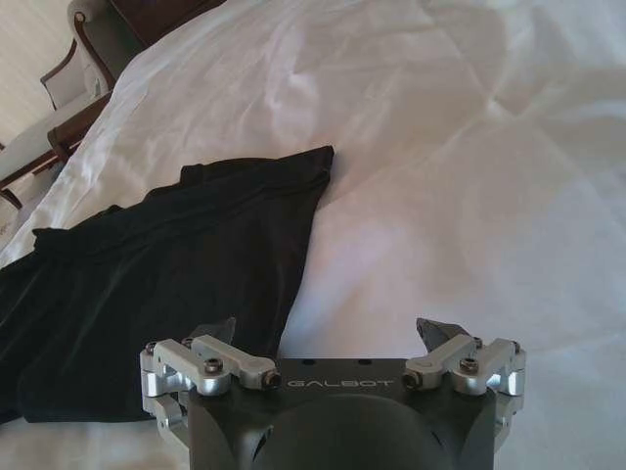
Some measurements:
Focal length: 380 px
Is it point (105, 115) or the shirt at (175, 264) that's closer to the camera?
the shirt at (175, 264)
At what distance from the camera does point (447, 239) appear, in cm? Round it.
26 centimetres
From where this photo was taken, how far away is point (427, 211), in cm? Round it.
28 centimetres
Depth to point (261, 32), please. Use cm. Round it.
81 centimetres
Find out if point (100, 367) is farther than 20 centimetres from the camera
yep
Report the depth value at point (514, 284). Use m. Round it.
0.22 metres
